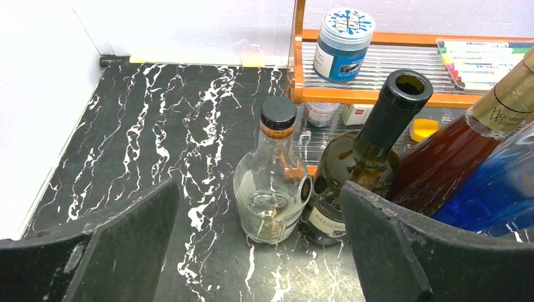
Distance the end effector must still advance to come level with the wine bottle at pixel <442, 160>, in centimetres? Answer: 6.6 cm
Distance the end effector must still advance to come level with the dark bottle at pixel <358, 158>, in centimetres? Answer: 6.7 cm
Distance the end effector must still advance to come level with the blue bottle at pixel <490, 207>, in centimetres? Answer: 4.4 cm
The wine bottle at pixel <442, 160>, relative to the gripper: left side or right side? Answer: right
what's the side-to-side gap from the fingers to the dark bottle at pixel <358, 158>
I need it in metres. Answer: 0.087 m to the right
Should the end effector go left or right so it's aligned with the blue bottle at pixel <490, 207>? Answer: right
